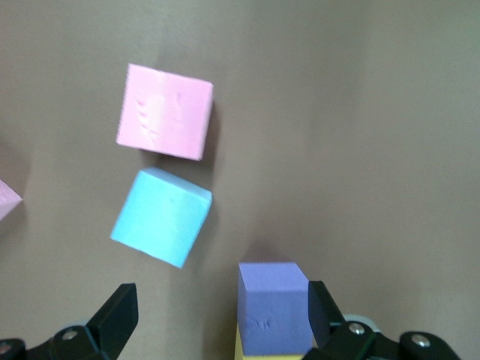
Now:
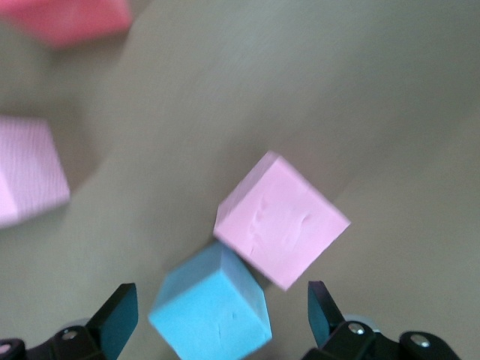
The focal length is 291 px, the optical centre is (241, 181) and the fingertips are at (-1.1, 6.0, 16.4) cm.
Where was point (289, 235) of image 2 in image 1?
[174, 117]
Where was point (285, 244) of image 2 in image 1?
[175, 125]
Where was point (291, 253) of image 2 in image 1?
[184, 129]
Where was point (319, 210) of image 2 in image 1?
[183, 85]
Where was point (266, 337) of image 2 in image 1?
[206, 203]
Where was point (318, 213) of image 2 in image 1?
[183, 88]
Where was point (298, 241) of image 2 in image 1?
[183, 117]
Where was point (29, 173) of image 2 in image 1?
out of view
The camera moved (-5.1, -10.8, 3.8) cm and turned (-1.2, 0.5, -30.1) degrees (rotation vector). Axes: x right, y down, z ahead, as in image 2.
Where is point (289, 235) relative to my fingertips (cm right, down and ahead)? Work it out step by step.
Match in image 1: (174, 117)
Lens distortion: small
Corrected for the turn = (174, 117) rotated by (1.2, -0.5, 30.1) degrees = (214, 85)
Parallax in y = 85 - 235 = -150 px
Pixels from centre = 85 - 181 = -96 px
Depth = (focal length × move down - pixels from centre × move ahead) / parallax = (291 × (-10.8) - (-96) × 3.8) / (-150) = (-3142.8 - (-364.8)) / (-150) = -2778 / (-150) = 18.5 cm
Right of the camera = (x - centre x) × depth / focal length = (289 - 241) × 18.5 / 291 = 3.1 cm
Down from the camera = (y - centre y) × depth / focal length = (235 - 181) × 18.5 / 291 = 3.4 cm
From the fingertips = (right, down, depth) - fingertips = (3.1, 3.4, 18.5) - (-1.1, 6.0, 16.4) = (4.2, -2.6, 2.1) cm
Is that point where the fingertips would close? no
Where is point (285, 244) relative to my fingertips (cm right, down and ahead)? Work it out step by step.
Match in image 1: (175, 125)
Lens distortion: small
Corrected for the turn = (175, 125) rotated by (1.2, -0.5, 30.1) degrees = (211, 92)
Parallax in y = 92 - 244 = -152 px
Pixels from centre = 92 - 181 = -89 px
Depth = (focal length × move down - pixels from centre × move ahead) / parallax = (291 × (-10.8) - (-89) × 3.8) / (-152) = (-3142.8 - (-338.2)) / (-152) = -2804.6 / (-152) = 18.5 cm
Right of the camera = (x - centre x) × depth / focal length = (285 - 241) × 18.5 / 291 = 2.8 cm
Down from the camera = (y - centre y) × depth / focal length = (244 - 181) × 18.5 / 291 = 4.0 cm
From the fingertips = (right, down, depth) - fingertips = (2.8, 4.0, 18.5) - (-1.1, 6.0, 16.4) = (3.9, -2.0, 2.1) cm
Is that point where the fingertips would close? no
